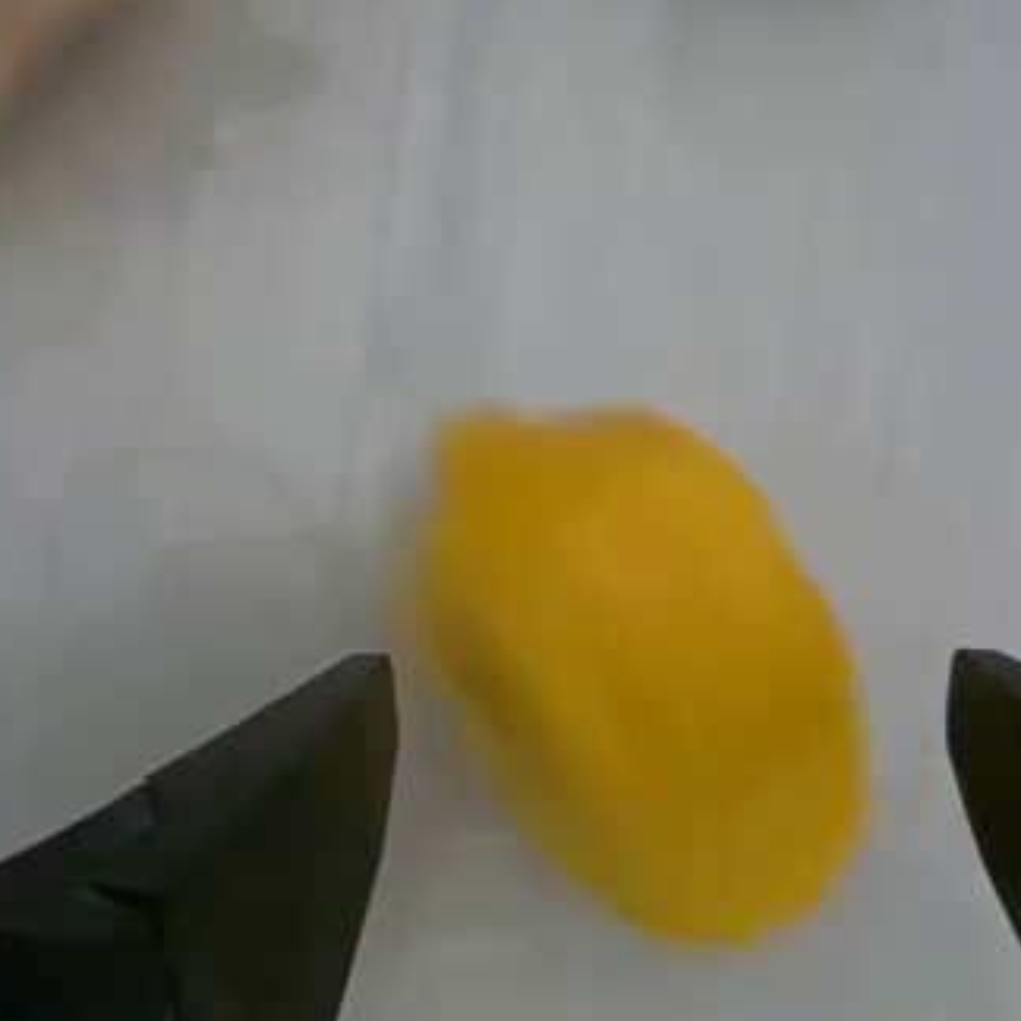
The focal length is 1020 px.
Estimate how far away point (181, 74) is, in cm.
13.7
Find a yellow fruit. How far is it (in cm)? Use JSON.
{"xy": [634, 638], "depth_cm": 10.7}
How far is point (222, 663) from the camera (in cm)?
13.1
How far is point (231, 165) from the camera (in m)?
0.138
